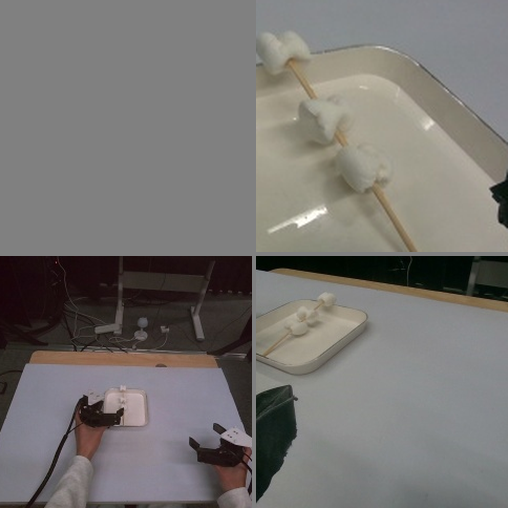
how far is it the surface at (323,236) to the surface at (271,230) 22 mm
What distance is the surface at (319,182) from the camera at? 161 mm
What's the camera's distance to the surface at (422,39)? 292 mm
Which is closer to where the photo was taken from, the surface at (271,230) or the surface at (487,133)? The surface at (271,230)
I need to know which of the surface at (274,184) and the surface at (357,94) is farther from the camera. The surface at (357,94)
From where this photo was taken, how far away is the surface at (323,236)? 142 mm
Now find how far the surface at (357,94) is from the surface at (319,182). 72 mm
